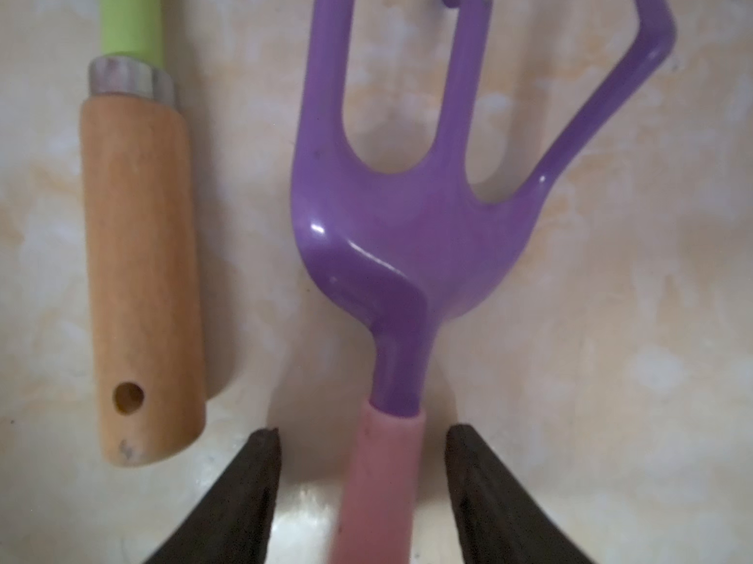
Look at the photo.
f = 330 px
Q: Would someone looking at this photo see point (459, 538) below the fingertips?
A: Yes.
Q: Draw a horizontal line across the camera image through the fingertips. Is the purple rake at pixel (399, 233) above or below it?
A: In the camera image, the purple rake at pixel (399, 233) is above the fingertips.
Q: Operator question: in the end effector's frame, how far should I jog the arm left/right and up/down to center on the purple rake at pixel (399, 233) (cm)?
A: In the gripper's own frame, pointing the fingers straight at the purple rake at pixel (399, 233) calls for a shift of 0.8 cm right and 6.1 cm up.
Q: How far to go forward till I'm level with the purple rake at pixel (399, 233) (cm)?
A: Moving straight along its axis, the tool tip reaches the level of the purple rake at pixel (399, 233) after 0.6 cm.
